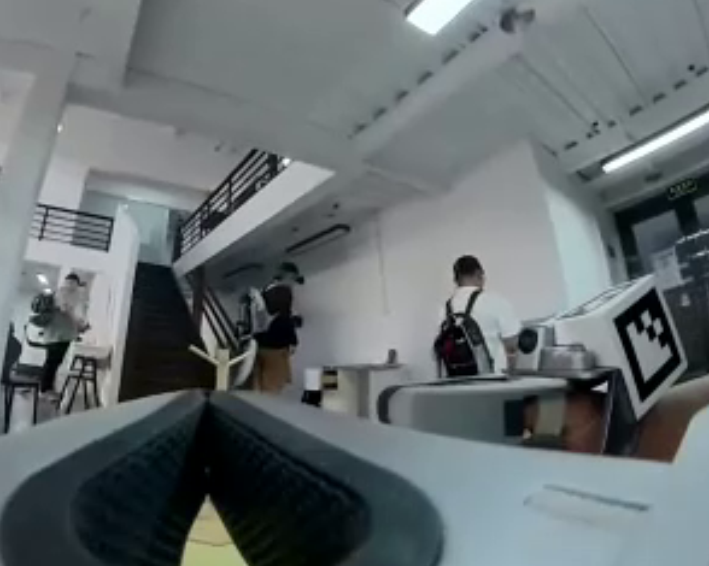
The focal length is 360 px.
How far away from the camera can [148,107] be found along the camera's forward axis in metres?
2.050

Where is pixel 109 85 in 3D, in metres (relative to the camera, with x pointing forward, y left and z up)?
(1.812, 1.558, 1.334)

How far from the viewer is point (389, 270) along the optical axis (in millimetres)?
4637

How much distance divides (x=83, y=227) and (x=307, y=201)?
5.634m

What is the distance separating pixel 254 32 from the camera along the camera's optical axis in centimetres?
191.7

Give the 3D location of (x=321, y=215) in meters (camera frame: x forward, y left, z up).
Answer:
(4.907, 0.409, 0.896)

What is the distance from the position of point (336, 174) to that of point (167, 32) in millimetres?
2017

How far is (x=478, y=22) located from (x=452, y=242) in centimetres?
225.6

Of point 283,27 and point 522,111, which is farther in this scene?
point 522,111

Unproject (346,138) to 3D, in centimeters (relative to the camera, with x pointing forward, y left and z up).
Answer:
(322.4, 2.3, 129.5)

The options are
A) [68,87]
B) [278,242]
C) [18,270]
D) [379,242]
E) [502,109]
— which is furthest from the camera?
[278,242]

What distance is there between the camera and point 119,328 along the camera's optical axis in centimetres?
334.9

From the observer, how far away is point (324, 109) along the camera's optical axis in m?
2.819

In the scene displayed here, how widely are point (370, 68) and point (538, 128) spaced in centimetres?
192.8

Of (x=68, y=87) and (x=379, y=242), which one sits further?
(x=379, y=242)

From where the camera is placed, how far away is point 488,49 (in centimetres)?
222.0

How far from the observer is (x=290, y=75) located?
2.361 meters

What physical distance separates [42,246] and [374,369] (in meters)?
6.506

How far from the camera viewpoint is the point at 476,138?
3495 millimetres

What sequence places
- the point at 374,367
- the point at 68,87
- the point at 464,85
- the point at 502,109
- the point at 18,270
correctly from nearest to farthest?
the point at 18,270, the point at 68,87, the point at 464,85, the point at 502,109, the point at 374,367

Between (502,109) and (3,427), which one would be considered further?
(502,109)

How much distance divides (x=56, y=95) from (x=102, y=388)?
3165 mm

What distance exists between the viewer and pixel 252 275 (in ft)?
20.773
